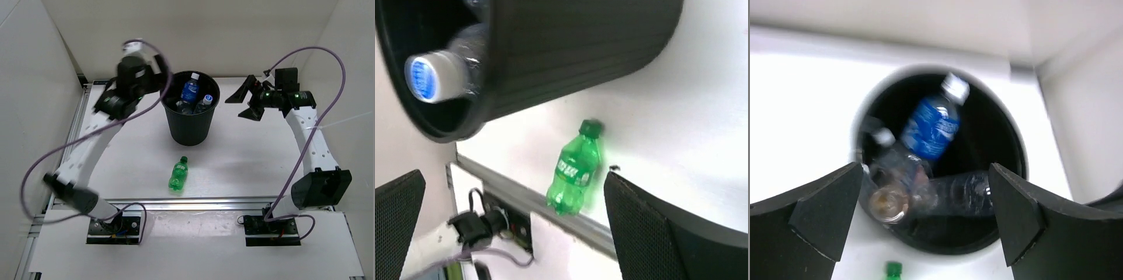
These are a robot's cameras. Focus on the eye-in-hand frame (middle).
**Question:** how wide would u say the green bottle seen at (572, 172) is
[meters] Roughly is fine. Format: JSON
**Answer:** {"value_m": 0.06}

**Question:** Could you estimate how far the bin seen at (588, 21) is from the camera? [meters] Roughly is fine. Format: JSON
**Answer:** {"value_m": 0.22}

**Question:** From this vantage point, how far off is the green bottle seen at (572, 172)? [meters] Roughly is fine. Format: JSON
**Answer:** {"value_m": 0.46}

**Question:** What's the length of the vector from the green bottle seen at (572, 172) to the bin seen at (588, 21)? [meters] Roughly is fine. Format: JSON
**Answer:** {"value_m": 0.27}

